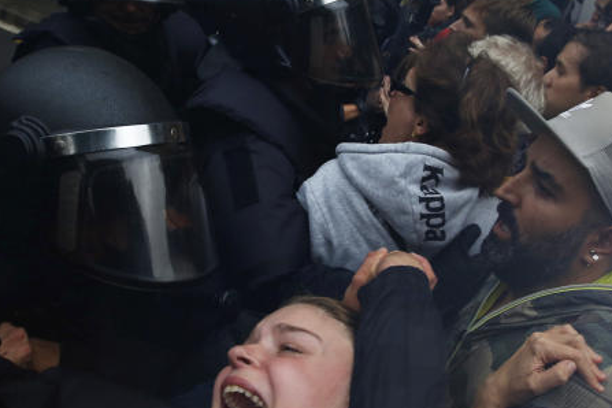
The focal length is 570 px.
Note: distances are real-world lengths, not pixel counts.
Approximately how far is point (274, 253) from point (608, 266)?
3.19ft

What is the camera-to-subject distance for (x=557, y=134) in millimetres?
1639

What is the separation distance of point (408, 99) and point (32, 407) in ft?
4.85

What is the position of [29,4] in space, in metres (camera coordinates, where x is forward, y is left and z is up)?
(7.18, 3.40, 2.48)

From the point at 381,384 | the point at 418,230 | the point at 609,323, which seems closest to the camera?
the point at 381,384

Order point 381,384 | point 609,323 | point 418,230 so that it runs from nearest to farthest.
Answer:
point 381,384 → point 609,323 → point 418,230

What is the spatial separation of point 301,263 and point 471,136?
2.21 feet

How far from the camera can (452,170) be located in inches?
68.4

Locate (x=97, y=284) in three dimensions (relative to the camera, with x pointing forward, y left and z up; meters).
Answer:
(1.55, 0.55, -0.21)

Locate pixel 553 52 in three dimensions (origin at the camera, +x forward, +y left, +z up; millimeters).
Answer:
(3745, -1683, 1027)

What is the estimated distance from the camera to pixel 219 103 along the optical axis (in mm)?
1906

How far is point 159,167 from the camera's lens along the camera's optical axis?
1551 millimetres

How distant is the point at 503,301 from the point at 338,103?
106cm

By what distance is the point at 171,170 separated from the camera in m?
1.59

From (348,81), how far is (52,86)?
1072 mm

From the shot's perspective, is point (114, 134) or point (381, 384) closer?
point (381, 384)

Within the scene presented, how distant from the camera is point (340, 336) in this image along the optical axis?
133 centimetres

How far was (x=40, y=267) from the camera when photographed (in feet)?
5.11

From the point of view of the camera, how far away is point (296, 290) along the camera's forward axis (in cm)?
175

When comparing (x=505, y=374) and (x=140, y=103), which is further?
(x=140, y=103)

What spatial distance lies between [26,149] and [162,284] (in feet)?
1.56

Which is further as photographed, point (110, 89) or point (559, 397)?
point (110, 89)

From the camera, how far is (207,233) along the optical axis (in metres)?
1.75
